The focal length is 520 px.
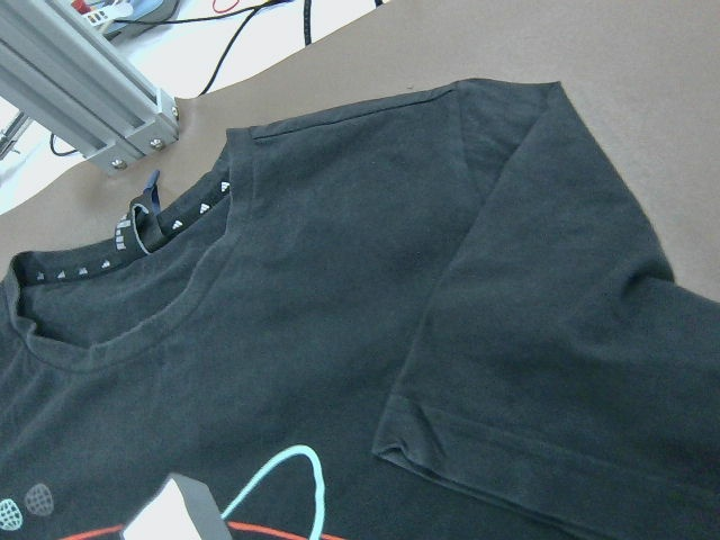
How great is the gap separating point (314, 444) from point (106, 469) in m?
0.120

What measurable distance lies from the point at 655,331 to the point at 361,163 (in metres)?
0.170

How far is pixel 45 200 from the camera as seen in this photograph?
0.394 metres

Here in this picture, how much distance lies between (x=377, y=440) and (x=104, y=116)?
0.264 meters

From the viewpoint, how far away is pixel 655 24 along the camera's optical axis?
0.260 metres

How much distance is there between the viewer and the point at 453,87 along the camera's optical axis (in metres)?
0.283

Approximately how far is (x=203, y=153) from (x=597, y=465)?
0.290 m

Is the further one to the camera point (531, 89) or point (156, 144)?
point (156, 144)

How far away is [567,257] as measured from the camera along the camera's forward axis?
0.685ft

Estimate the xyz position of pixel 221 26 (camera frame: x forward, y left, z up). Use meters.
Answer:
(0.591, 0.160, 0.275)

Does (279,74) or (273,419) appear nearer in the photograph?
(273,419)

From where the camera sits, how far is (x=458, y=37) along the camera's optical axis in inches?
12.04

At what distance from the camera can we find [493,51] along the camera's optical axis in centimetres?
29.2

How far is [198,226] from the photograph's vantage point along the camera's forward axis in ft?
1.033

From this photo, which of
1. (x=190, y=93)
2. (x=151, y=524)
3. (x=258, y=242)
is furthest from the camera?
(x=190, y=93)

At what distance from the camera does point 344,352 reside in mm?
246

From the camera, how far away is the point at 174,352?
11.18 inches

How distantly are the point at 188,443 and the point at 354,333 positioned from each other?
0.330 feet

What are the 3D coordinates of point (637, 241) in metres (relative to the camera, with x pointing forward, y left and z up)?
(0.200, -0.106, 0.010)

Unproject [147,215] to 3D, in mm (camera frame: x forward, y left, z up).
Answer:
(323, 133, 33)

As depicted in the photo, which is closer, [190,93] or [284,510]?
[284,510]

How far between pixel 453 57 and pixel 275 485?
0.247m

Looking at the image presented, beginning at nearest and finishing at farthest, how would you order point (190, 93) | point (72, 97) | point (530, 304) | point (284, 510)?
point (530, 304)
point (284, 510)
point (72, 97)
point (190, 93)
